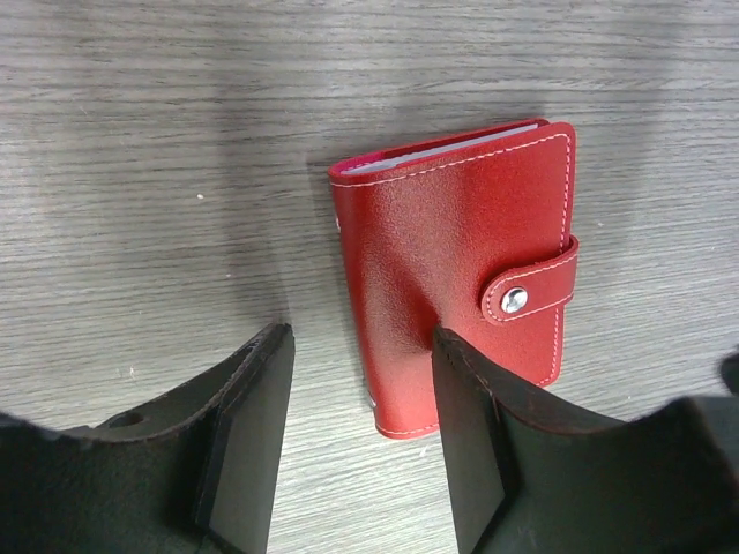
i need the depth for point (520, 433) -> Around 6.4 cm.
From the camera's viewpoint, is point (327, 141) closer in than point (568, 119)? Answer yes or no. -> Yes.
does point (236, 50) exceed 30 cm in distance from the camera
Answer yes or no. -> No.
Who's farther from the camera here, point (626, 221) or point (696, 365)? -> Point (696, 365).
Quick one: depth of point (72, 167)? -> Around 11.4 cm.
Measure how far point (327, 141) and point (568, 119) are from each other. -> Around 8.3 cm.
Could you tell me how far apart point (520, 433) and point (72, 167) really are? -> Around 12.0 cm.
